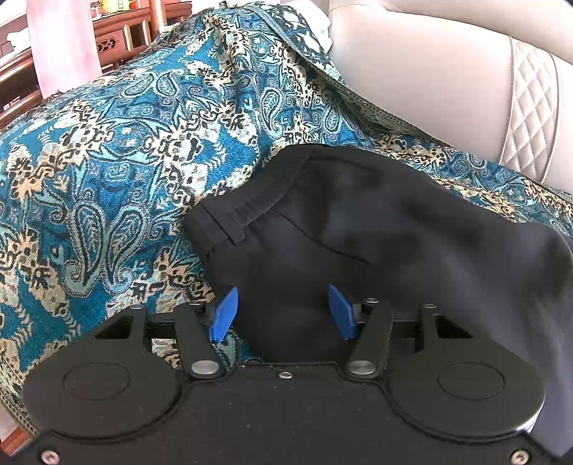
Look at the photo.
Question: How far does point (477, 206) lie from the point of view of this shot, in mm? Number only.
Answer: 168

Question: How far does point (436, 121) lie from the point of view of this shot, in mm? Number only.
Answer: 326

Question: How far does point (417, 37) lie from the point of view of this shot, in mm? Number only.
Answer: 301

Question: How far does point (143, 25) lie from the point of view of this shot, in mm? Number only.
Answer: 694

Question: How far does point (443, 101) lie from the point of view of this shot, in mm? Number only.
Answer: 309

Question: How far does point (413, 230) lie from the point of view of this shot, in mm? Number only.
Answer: 175

